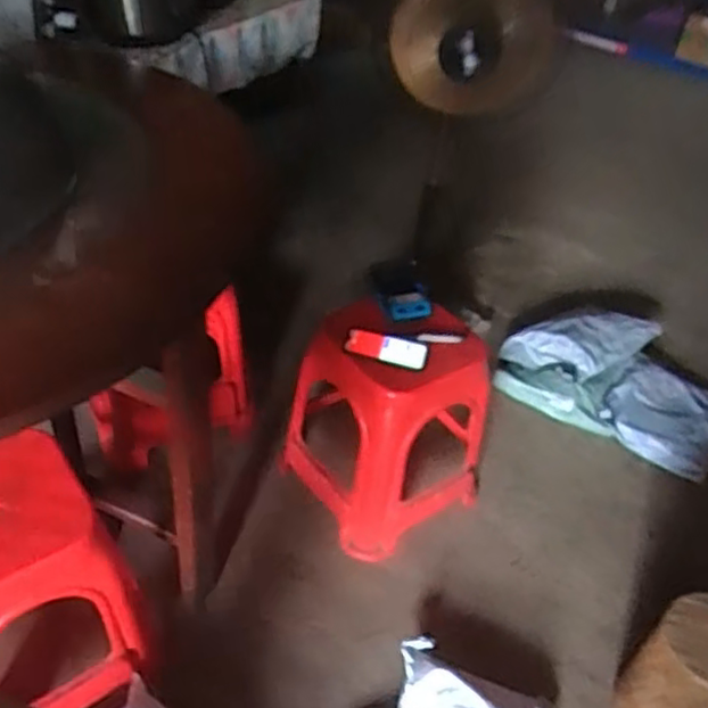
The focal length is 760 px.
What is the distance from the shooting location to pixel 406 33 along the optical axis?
183.4cm

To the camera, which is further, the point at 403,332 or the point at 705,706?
the point at 403,332

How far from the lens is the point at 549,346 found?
224.3 cm

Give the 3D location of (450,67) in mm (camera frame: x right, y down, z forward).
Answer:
(217, -658, 1775)

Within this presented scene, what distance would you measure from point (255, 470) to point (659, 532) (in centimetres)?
96.6

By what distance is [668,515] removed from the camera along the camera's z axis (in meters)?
1.915

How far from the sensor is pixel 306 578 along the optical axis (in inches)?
65.27

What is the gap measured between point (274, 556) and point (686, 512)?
102.9 cm

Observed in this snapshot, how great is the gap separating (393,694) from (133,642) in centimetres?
49.6

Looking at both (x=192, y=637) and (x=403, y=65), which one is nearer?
(x=192, y=637)

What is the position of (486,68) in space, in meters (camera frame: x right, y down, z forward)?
(0.312, -0.680, 1.849)

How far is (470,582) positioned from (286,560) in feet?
1.318

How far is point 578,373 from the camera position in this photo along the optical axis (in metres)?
2.169

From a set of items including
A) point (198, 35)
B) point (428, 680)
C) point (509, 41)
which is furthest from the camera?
point (198, 35)

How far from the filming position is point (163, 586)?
5.303 feet

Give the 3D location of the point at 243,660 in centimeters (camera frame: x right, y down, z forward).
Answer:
(-22.7, 62.1, 153.8)

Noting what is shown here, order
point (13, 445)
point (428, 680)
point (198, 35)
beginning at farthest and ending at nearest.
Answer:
point (198, 35), point (428, 680), point (13, 445)

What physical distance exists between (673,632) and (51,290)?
1154mm

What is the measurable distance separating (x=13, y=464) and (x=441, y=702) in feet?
2.853

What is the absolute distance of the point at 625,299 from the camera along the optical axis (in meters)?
2.624

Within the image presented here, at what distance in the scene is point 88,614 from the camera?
1.207 metres

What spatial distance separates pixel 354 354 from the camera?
1566mm

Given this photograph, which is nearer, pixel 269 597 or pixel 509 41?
pixel 269 597
